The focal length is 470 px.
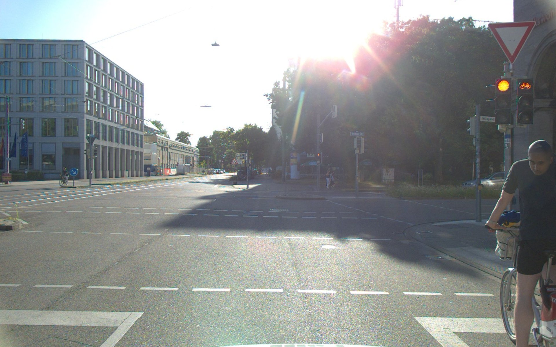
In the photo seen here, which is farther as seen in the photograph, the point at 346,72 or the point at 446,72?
the point at 346,72

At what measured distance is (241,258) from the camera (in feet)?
27.9

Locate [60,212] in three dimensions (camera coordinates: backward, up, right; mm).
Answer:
(-16246, -1370, -7724)

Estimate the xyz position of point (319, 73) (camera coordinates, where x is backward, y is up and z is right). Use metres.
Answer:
(-49.87, 9.92, 3.95)

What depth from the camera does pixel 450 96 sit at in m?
42.5

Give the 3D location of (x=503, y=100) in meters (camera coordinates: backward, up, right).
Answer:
(-8.49, 1.22, 4.02)

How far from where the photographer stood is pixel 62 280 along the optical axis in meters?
6.60

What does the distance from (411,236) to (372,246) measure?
2.05 meters

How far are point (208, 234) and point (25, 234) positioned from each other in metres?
4.13

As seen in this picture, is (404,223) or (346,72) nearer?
(404,223)

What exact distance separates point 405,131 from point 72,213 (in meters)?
32.5

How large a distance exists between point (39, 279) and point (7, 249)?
289 centimetres

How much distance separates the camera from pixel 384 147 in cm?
4662

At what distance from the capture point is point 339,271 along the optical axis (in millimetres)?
7554

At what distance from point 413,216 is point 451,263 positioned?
28.3 feet

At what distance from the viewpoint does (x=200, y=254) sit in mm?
8900

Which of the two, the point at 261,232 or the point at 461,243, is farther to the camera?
the point at 261,232

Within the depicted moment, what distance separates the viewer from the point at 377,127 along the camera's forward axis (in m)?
43.2

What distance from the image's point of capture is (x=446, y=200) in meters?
23.3

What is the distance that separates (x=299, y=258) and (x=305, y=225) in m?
5.27

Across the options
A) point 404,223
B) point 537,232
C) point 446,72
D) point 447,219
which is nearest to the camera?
point 537,232

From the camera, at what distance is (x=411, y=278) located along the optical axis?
23.5 feet

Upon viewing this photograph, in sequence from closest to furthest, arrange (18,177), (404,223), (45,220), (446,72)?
(45,220) < (404,223) < (446,72) < (18,177)
